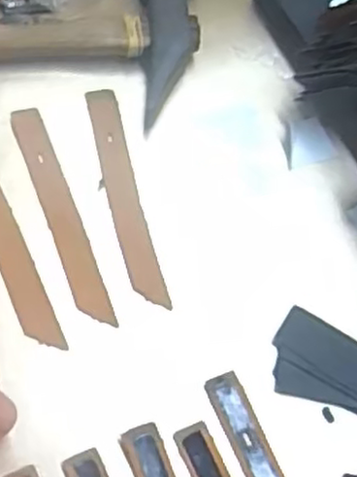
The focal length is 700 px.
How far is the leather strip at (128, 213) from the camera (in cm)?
36.1
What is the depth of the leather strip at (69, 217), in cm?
35.8
